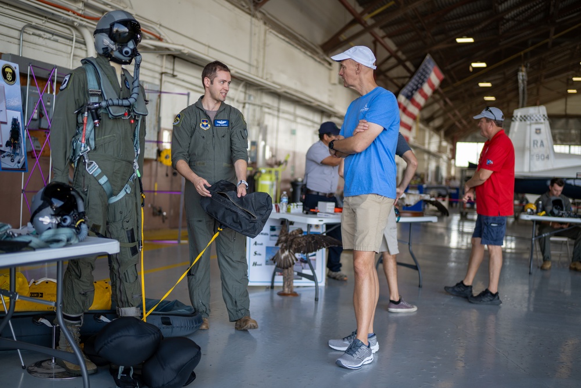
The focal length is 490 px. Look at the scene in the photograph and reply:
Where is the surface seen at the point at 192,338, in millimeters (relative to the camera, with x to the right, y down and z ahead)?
(-614, 899, 3039)

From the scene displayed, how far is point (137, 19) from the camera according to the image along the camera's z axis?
26.5ft

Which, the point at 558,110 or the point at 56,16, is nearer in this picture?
the point at 56,16

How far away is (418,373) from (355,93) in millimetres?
17261

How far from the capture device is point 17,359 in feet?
8.44

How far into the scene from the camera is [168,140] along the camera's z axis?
31.3 ft

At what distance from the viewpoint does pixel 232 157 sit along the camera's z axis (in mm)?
3268

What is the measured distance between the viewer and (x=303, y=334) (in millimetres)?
3252

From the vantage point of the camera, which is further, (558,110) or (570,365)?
(558,110)

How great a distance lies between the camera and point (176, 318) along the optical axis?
2.96 m

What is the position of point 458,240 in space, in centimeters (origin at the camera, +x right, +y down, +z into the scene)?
(335, 93, 974)

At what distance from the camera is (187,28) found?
9.58m

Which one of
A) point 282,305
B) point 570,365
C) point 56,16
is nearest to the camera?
point 570,365

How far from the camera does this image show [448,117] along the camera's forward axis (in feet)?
105

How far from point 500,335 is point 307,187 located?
97.1 inches

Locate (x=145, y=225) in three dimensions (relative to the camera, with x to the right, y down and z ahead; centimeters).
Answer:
(-272, 59, 914)

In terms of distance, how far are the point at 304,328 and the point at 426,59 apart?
40.4 feet

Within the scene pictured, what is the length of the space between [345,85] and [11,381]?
242 cm

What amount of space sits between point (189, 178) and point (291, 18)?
449 inches

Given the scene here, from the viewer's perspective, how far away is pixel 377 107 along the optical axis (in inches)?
105

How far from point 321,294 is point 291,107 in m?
10.8

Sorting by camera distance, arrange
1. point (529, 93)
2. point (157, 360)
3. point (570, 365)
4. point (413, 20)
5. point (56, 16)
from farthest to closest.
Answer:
point (529, 93) → point (413, 20) → point (56, 16) → point (570, 365) → point (157, 360)

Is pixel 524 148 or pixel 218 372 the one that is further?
pixel 524 148
